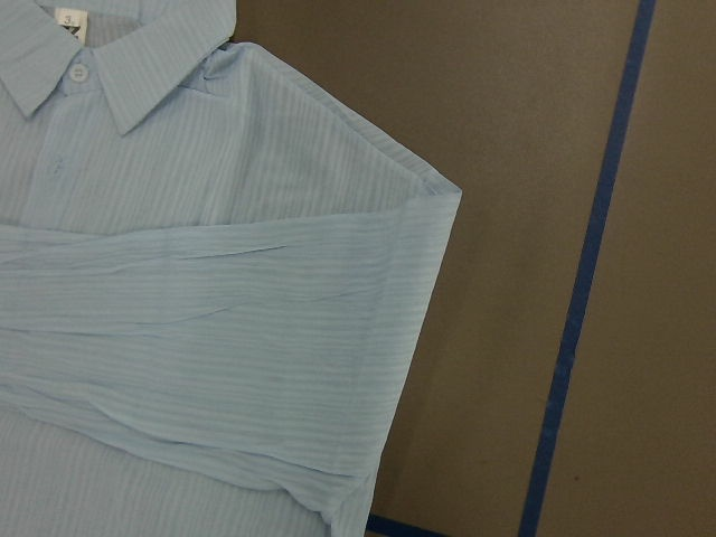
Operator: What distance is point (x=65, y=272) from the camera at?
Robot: About 337 mm
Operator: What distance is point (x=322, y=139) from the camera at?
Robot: About 335 mm
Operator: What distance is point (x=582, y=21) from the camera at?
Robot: About 333 mm
